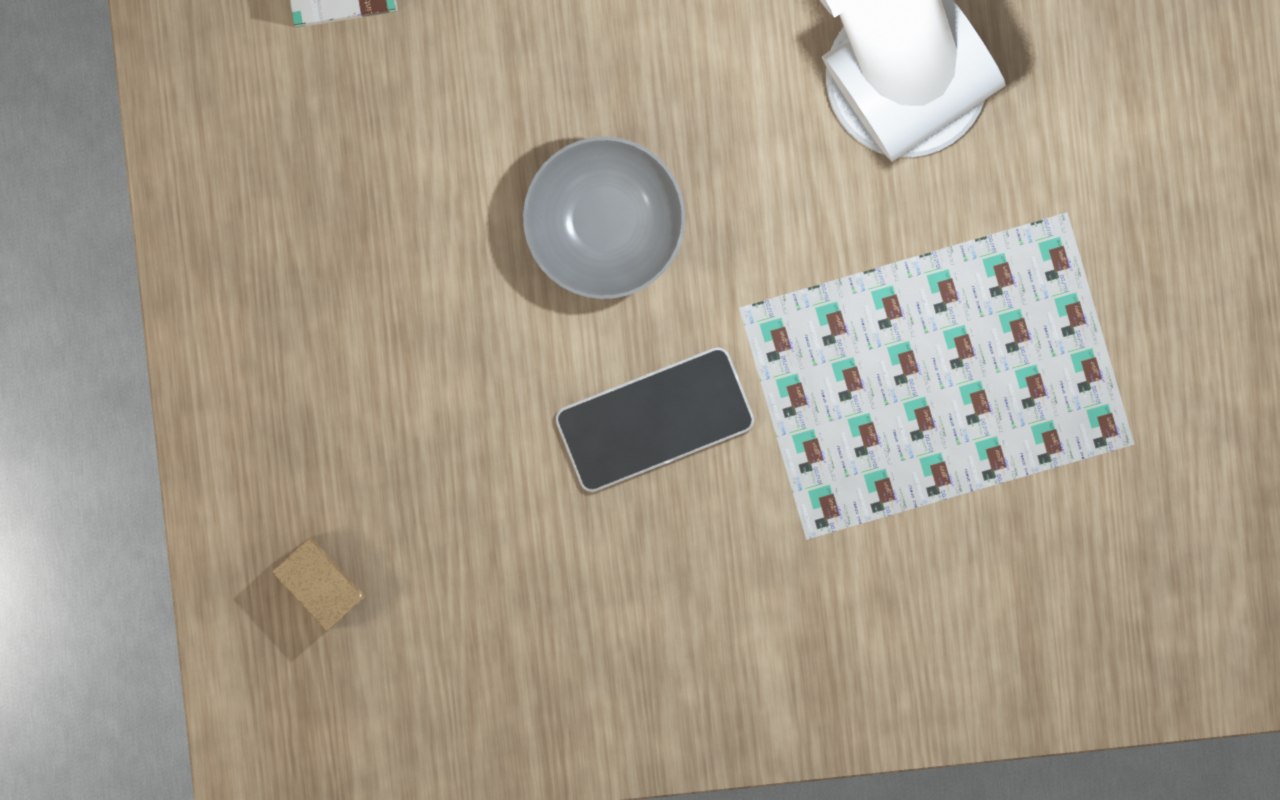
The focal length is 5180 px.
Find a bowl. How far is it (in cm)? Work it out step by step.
Pixel: (604, 217)
Edges: (523, 218), (684, 218)
Apparent size = 684 - 523 = 161 px
Physical size ≈ 13.9 cm
Depth = focal length × physical size / apparent size = 5180 × 13.9 / 161 = 447.2 cm
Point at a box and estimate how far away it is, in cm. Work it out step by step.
Pixel: (319, 584)
Edges: (291, 554), (346, 613)
Apparent size = √((346 - 291)² + (613 - 554)²) = 81 px
Physical size ≈ 7.0 cm
Depth = focal length × physical size / apparent size = 5180 × 7.0 / 81 = 447.7 cm
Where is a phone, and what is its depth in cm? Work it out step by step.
Pixel: (654, 419)
Edges: (568, 453), (740, 385)
Apparent size = √((740 - 568)² + (453 - 385)²) = 185 px
Physical size ≈ 16.1 cm
Depth = focal length × physical size / apparent size = 5180 × 16.1 / 185 = 450.8 cm
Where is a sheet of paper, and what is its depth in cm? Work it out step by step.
Pixel: (936, 376)
Edges: (773, 423), (1100, 328)
Apparent size = √((1100 - 773)² + (423 - 328)²) = 341 px
Physical size ≈ 29.5 cm
Depth = focal length × physical size / apparent size = 5180 × 29.5 / 341 = 448.1 cm
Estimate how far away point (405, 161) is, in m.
4.50
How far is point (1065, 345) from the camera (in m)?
4.50
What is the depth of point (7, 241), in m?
5.43
